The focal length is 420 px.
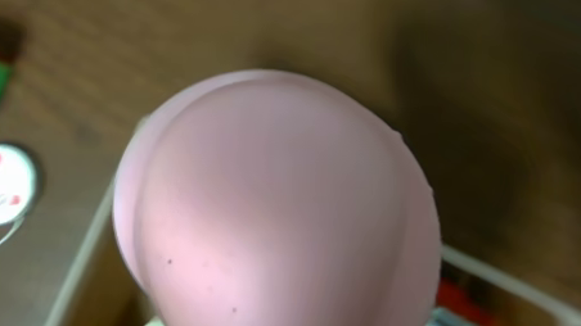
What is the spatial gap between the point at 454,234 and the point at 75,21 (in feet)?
0.918

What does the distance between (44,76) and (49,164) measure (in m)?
0.059

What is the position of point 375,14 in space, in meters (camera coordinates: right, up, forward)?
(0.054, 0.094, 0.264)

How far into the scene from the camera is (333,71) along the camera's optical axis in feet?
0.864

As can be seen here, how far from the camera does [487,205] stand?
259mm

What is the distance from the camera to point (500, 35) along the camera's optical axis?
26.2 cm

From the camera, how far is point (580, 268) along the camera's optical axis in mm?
256

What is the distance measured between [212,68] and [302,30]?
62 millimetres

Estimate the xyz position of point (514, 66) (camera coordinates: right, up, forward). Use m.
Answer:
(0.137, 0.060, 0.261)

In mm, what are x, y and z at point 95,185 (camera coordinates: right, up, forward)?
(-126, -15, 264)

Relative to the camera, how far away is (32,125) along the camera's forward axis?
0.874ft

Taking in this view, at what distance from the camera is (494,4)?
263 millimetres

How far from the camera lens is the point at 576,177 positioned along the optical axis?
25.8 centimetres

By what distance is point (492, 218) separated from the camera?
10.17 inches

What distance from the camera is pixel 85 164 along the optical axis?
0.265 metres

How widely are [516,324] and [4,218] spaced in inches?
12.67

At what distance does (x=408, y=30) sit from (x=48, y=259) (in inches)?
10.77

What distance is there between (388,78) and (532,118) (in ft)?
0.295
